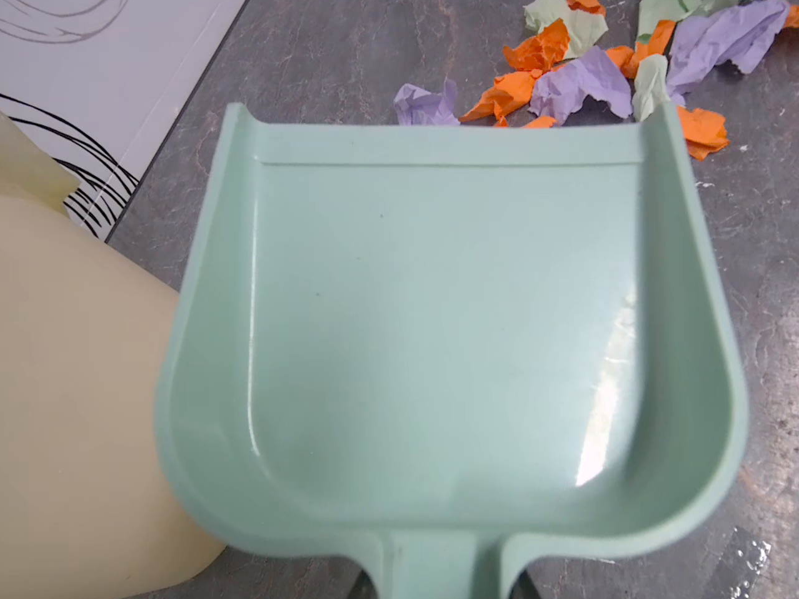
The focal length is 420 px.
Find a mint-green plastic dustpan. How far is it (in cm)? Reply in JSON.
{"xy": [451, 390], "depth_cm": 12.6}
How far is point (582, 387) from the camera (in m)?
0.125
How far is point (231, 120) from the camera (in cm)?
13.5
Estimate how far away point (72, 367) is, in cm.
16.0
